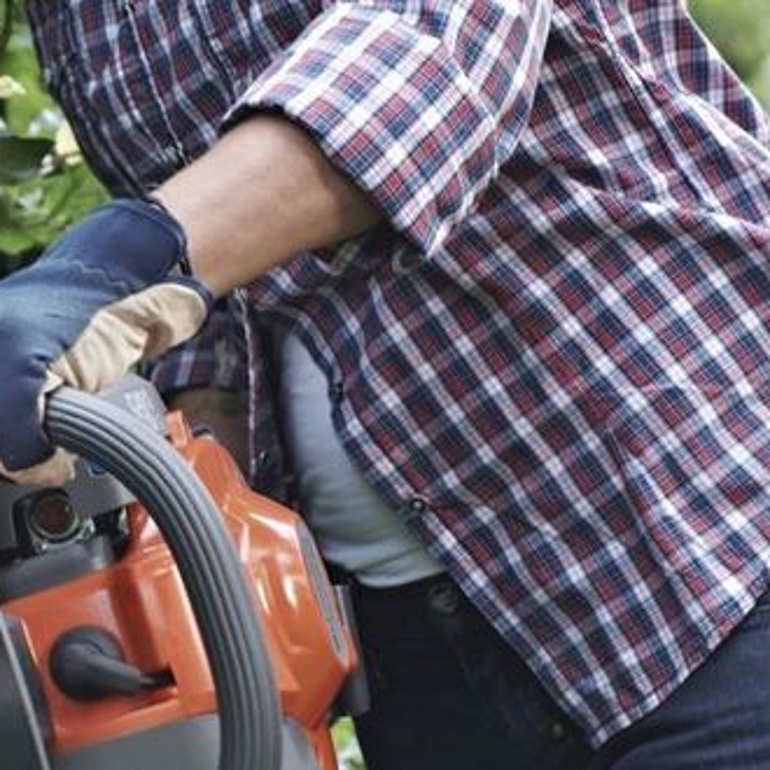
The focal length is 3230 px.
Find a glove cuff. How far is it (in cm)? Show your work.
Pixel: (131, 246)
Edge pixels: (71, 229), (213, 295)
Size in pixels = √((213 - 71)² + (295 - 229)²) = 157 px
Physical size ≈ 7.4 cm
Distance = focal length · physical size / size in pixels = 3230 · 7.4 / 157 = 152.2 cm
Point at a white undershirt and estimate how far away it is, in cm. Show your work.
Pixel: (341, 486)
Edge pixels: (278, 346), (393, 586)
Size in pixels = √((393 - 278)² + (586 - 346)²) = 266 px
Physical size ≈ 14.8 cm
Distance = focal length · physical size / size in pixels = 3230 · 14.8 / 266 = 179.7 cm
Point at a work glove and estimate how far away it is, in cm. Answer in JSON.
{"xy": [29, 355], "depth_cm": 144.8}
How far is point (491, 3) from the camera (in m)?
1.59
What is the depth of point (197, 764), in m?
1.55
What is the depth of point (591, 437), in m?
1.69
